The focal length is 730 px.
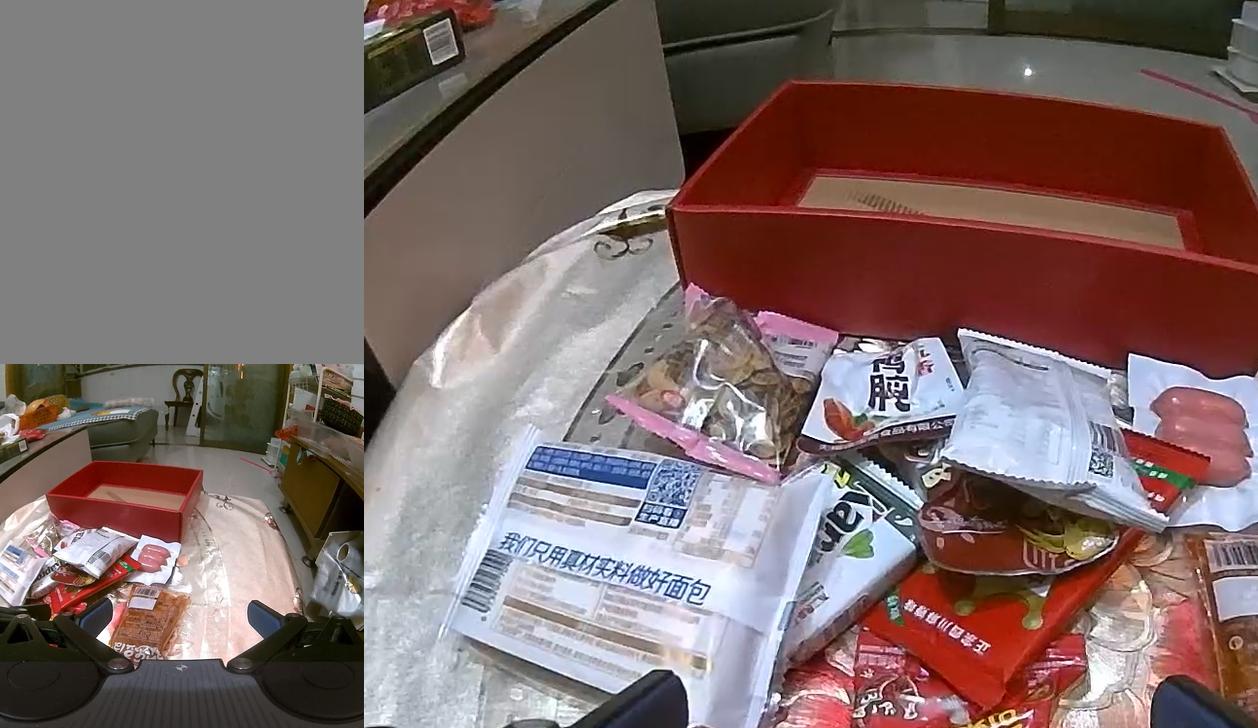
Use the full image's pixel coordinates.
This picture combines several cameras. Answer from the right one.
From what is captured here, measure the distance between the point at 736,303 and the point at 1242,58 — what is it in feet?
5.43

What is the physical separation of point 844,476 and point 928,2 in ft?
7.34

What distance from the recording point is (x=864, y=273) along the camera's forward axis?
13.00 inches

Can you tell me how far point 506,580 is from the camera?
24.2 cm

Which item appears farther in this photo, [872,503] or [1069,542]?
[872,503]

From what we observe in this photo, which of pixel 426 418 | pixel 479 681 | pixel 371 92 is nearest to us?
pixel 479 681

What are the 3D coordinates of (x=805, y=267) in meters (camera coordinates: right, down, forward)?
(-0.003, -0.045, 0.337)

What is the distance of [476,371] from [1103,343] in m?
0.33

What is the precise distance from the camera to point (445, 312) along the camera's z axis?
41.1 cm

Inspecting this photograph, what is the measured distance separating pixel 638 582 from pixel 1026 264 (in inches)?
8.01

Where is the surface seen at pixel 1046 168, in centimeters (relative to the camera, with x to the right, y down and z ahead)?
(15.0, -13.4, 45.2)

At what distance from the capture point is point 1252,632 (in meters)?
0.20

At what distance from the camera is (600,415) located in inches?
13.19

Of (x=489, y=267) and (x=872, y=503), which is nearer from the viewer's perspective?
(x=872, y=503)

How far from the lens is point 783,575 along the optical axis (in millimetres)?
225

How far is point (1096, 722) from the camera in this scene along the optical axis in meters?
0.20

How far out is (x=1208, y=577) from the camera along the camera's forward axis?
22.9 centimetres
